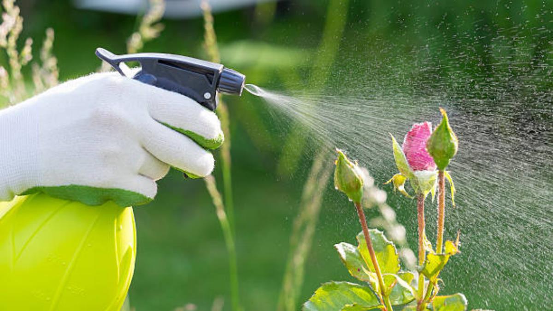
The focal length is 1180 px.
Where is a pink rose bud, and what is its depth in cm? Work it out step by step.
Position in the image: (418, 147)
Edges: (417, 123), (420, 170)
Apparent size = √((420 - 417)² + (170 - 123)²) = 47 px
Real size ≈ 3.0 cm
Depth = focal length · real size / apparent size = 1180 · 3.0 / 47 = 75.3 cm
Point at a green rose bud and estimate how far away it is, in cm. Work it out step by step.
Position in the image: (442, 143)
Edges: (440, 169), (444, 110)
Apparent size = √((444 - 440)² + (169 - 110)²) = 59 px
Real size ≈ 3.6 cm
Depth = focal length · real size / apparent size = 1180 · 3.6 / 59 = 72.0 cm
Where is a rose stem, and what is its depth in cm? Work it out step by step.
Position in the image: (439, 225)
Edges: (425, 306), (443, 171)
Apparent size = √((443 - 425)² + (306 - 171)²) = 136 px
Real size ≈ 8.6 cm
Depth = focal length · real size / apparent size = 1180 · 8.6 / 136 = 74.6 cm
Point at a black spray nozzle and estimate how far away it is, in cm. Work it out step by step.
Position in the image: (179, 74)
Edges: (97, 55), (241, 88)
Apparent size = √((241 - 97)² + (88 - 55)²) = 148 px
Real size ≈ 10.8 cm
Depth = focal length · real size / apparent size = 1180 · 10.8 / 148 = 86.1 cm
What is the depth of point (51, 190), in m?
0.864
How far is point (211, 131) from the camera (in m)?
0.857
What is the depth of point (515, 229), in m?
1.013
